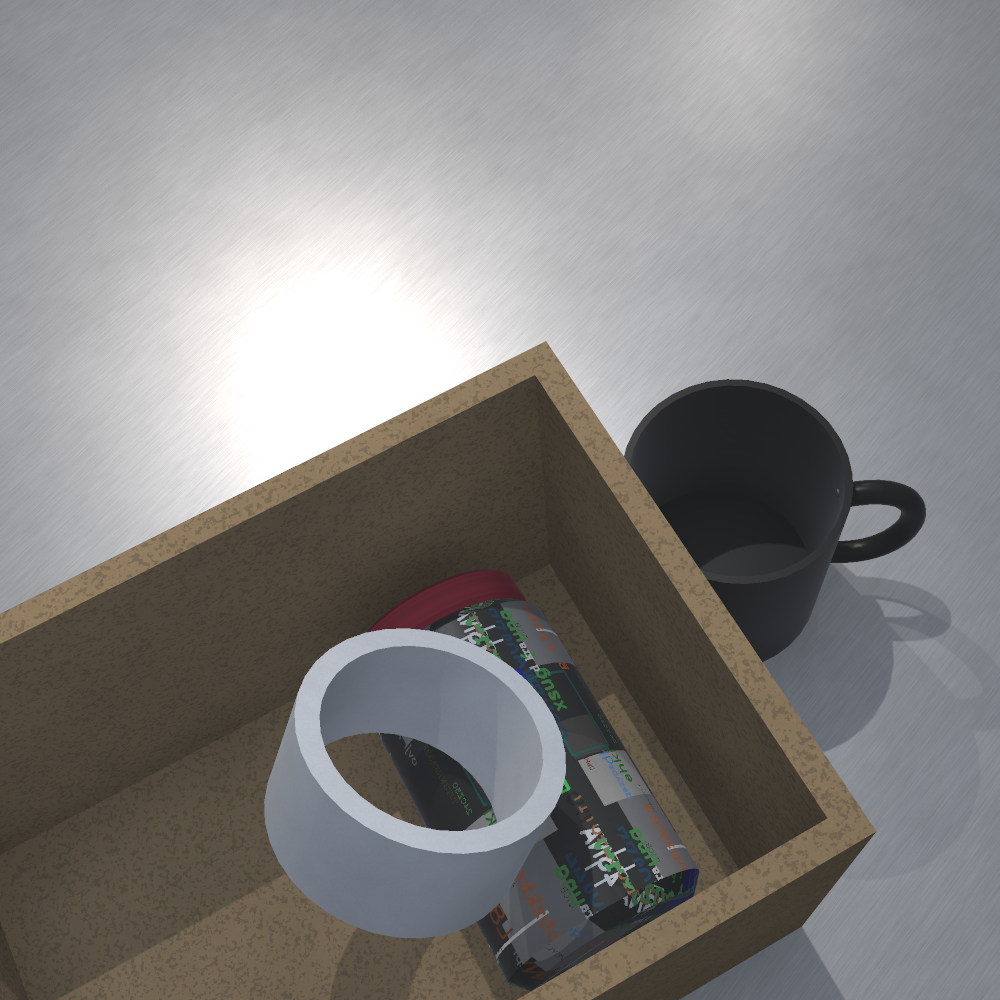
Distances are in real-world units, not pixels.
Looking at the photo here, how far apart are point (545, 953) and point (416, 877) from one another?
89mm

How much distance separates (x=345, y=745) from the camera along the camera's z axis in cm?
60.9

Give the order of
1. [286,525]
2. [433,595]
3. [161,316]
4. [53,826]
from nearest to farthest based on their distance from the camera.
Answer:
[286,525] < [433,595] < [53,826] < [161,316]

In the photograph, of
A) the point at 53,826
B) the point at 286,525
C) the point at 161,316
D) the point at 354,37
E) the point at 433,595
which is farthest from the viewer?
the point at 354,37

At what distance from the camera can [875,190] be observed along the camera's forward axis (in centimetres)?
72.6

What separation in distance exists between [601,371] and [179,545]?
280 millimetres

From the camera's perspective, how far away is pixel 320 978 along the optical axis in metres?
0.567

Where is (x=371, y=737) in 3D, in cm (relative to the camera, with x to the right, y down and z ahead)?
(-5.6, 10.4, 61.0)

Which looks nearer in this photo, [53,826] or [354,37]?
[53,826]

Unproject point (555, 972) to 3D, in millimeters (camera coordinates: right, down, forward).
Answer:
(20, 174, 515)

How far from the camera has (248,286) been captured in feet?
2.376

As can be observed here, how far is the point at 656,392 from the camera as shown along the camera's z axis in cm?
68.1

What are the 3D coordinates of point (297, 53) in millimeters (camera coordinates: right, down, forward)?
(-115, -254, 793)

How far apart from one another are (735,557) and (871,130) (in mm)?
263

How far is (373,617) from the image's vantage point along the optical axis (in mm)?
591

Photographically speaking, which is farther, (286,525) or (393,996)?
(393,996)

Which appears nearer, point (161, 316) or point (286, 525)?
point (286, 525)

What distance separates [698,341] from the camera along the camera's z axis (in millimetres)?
692

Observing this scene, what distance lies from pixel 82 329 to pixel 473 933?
14.40 inches

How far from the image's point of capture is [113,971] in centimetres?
57.3

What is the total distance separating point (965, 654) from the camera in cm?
61.3

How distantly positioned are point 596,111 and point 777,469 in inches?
10.09

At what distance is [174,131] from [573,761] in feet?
1.463
